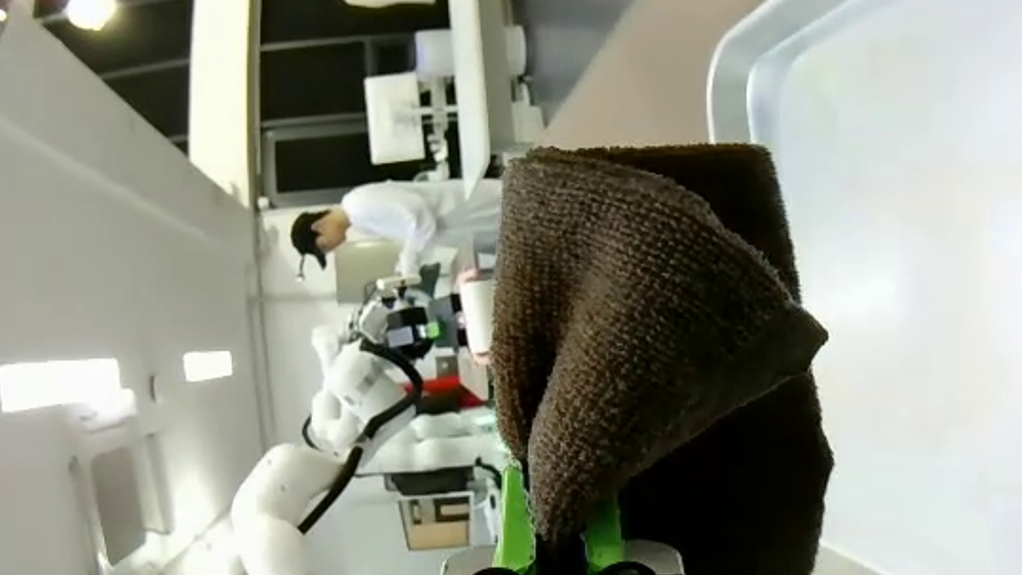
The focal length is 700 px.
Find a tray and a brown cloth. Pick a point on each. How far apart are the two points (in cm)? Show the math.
Tray: at (895, 76), depth ≈ 31.1 cm
Brown cloth: at (654, 340), depth ≈ 12.3 cm
Gap across the image ≈ 20.3 cm
Depth gap = 31.1 − 12.3 = 18.8 cm
Distance = √(gap across the image² + depth gap²) = √(20.3² + 18.8²) = 27.7 cm
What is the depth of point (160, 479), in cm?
328.9
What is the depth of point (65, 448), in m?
2.349
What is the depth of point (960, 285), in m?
0.283
